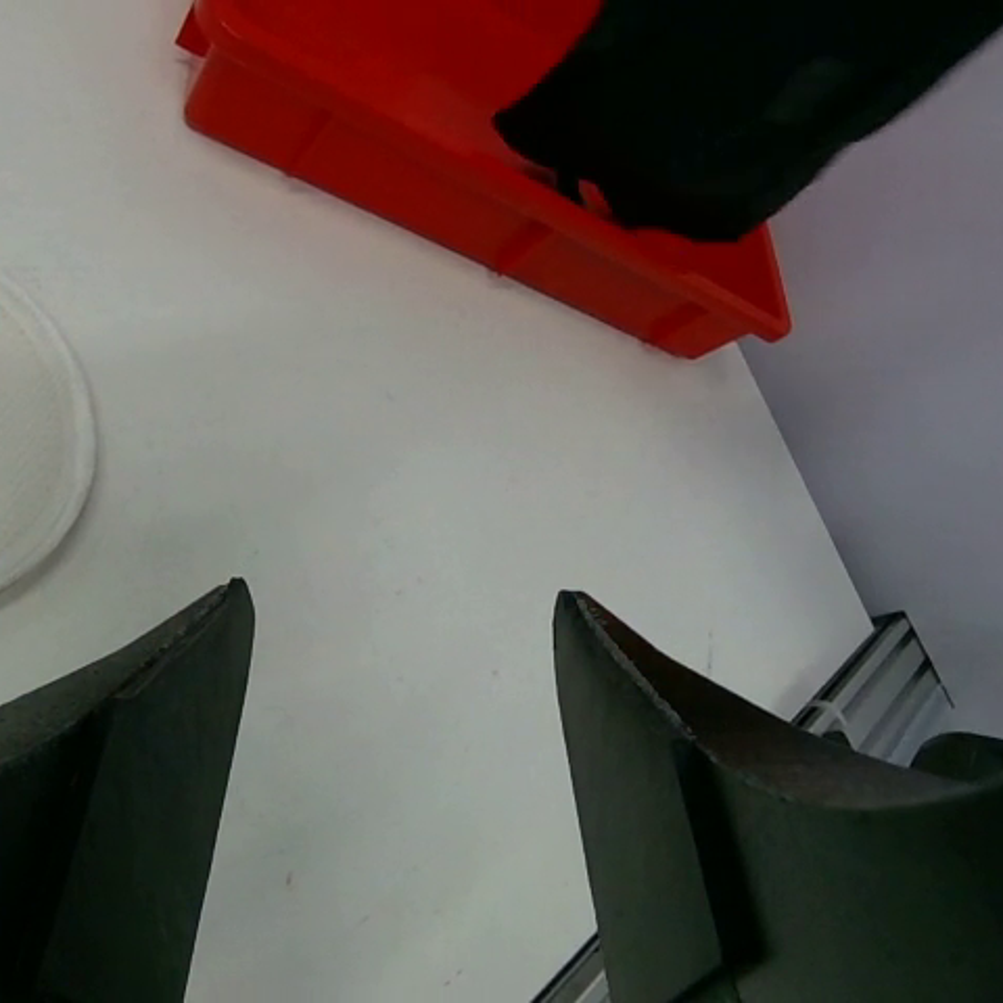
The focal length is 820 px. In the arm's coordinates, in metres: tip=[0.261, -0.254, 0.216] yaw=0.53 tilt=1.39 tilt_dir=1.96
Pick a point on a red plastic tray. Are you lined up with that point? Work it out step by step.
Red plastic tray: pixel (368, 99)
Spot straight below the gripper: (88, 751)
Gap right in the picture ≈ 0.046 m
Gap up in the picture ≈ 0.295 m
Picture right, in the arm's axes = (cos(yaw), sin(yaw)) = (cos(0.53), sin(0.53)) = (0.863, 0.506)
Picture up, in the arm's axes = (-sin(yaw), cos(yaw)) = (-0.506, 0.863)
Move = gap right × picture right + gap up × picture up = 0.046 × (0.863, 0.506) + 0.295 × (-0.506, 0.863) = (-0.110, 0.278) m
New position = tip + move = (0.261, -0.254) + (-0.110, 0.278) = (0.151, 0.024) m
Distance to move = √((-0.110)² + 0.278²) = 0.299 m
Lined up (within 0.02 m)? 0.299 ≥ 0.02, so no
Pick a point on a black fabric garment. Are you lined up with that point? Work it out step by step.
Black fabric garment: pixel (698, 109)
Spot straight below the gripper: (88, 751)
Gap right in the picture ≈ 0.189 m
Gap up in the picture ≈ 0.312 m
Picture right, in the arm's axes = (cos(yaw), sin(yaw)) = (cos(0.53), sin(0.53)) = (0.863, 0.506)
Picture up, in the arm's axes = (-sin(yaw), cos(yaw)) = (-0.506, 0.863)
Move = gap right × picture right + gap up × picture up = 0.189 × (0.863, 0.506) + 0.312 × (-0.506, 0.863) = (0.005, 0.365) m
New position = tip + move = (0.261, -0.254) + (0.005, 0.365) = (0.266, 0.111) m
Distance to move = √(0.005² + 0.365²) = 0.365 m
Lined up (within 0.02 m)? 0.365 ≥ 0.02, so no
